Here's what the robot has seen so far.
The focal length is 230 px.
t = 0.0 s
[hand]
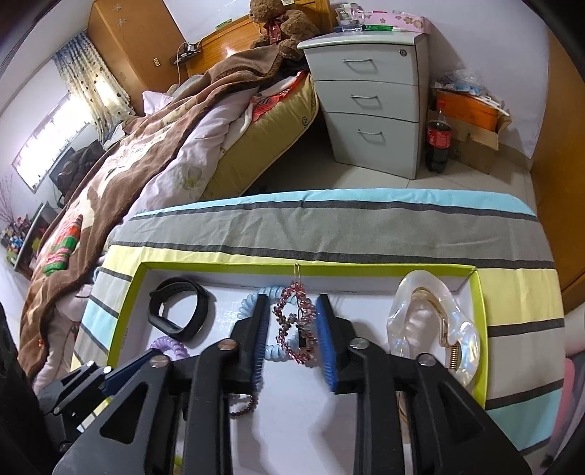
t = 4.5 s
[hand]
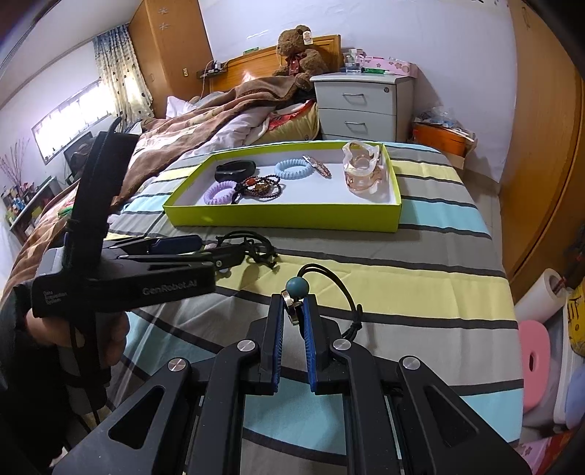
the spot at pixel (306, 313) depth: 10 centimetres
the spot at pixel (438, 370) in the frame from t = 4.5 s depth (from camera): 11 centimetres
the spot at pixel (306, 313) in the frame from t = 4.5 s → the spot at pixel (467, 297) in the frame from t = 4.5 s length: 14 centimetres
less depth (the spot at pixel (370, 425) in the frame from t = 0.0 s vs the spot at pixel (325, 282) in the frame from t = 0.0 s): the spot at pixel (370, 425) in the frame from t = 0.0 s
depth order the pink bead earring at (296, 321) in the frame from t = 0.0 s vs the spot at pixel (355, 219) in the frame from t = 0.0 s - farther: the spot at pixel (355, 219) in the frame from t = 0.0 s
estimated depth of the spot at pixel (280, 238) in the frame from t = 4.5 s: 23 centimetres
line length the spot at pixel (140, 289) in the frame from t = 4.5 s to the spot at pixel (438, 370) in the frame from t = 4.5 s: 19 centimetres
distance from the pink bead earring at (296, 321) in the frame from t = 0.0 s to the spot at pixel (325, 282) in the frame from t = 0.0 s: 3 centimetres
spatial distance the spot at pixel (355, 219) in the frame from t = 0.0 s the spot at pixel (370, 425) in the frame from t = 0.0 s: 16 centimetres
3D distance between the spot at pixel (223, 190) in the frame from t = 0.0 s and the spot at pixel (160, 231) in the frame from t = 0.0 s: 39 centimetres
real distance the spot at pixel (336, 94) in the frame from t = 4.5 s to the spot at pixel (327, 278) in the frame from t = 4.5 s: 98 centimetres
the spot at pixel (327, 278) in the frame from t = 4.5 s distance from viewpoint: 18 centimetres
